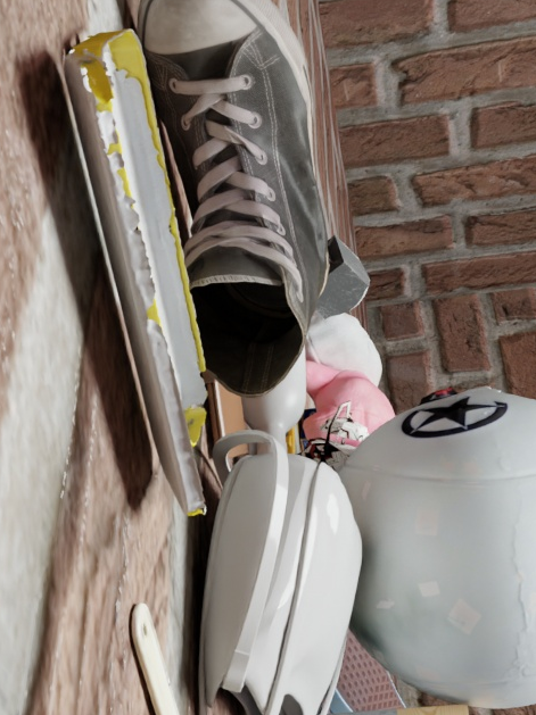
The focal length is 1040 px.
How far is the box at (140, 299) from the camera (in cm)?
48.3
